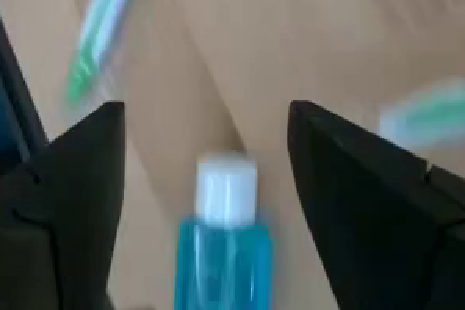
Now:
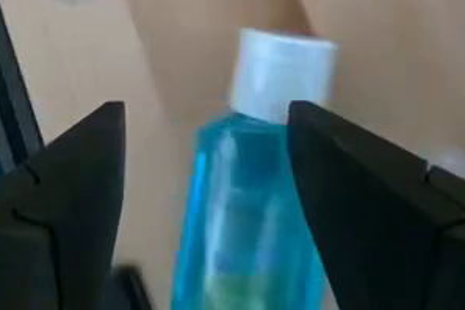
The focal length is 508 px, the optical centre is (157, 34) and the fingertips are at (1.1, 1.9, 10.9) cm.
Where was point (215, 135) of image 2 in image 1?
[191, 227]
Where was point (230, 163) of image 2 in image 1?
[199, 250]
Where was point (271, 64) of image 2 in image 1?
[217, 187]
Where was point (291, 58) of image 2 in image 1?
[230, 182]
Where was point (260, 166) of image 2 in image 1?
[216, 251]
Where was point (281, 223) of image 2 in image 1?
[234, 285]
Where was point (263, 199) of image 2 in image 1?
[220, 272]
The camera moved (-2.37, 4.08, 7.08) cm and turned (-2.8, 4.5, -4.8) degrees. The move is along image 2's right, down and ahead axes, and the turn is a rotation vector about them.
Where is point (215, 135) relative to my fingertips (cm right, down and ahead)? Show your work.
Match in image 1: (191, 227)
Lens distortion: small
With the camera's turn undone = (191, 227) rotated by (2.8, -4.5, 4.8) degrees = (136, 199)
Disparity in x = 136 - 215 = -79 px
Pixels from centre = 136 - 157 = -21 px
Depth = (focal length * move right - pixels from centre * move ahead) / disparity = (508 * (-2.37) - (-21) * 7.08) / (-79) = (-1203.96 - (-148.68)) / (-79) = -1055.28 / (-79) = 13.4 cm
Right of the camera = (x - centre x) * depth / focal length = (215 - 157) * 13.4 / 508 = 1.5 cm
Down from the camera = (y - centre y) * depth / focal length = (135 - 34) * 13.4 / 508 = 2.7 cm
From the fingertips = (right, down, depth) - fingertips = (1.5, 2.7, 13.4) - (1.1, 1.9, 10.9) = (0.4, 0.8, 2.5) cm
Between the fingers? no
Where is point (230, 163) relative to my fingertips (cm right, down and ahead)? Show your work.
Match in image 1: (199, 250)
Lens distortion: small
With the camera's turn undone = (199, 250) rotated by (2.8, -4.5, 4.8) degrees = (142, 222)
Disparity in x = 142 - 230 = -88 px
Pixels from centre = 142 - 157 = -15 px
Depth = (focal length * move right - pixels from centre * move ahead) / disparity = (508 * (-2.37) - (-15) * 7.08) / (-88) = (-1203.96 - (-106.2)) / (-88) = -1097.76 / (-88) = 12.5 cm
Right of the camera = (x - centre x) * depth / focal length = (230 - 157) * 12.5 / 508 = 1.8 cm
Down from the camera = (y - centre y) * depth / focal length = (163 - 34) * 12.5 / 508 = 3.2 cm
From the fingertips = (right, down, depth) - fingertips = (1.8, 3.2, 12.5) - (1.1, 1.9, 10.9) = (0.7, 1.3, 1.6) cm
Between the fingers? maybe
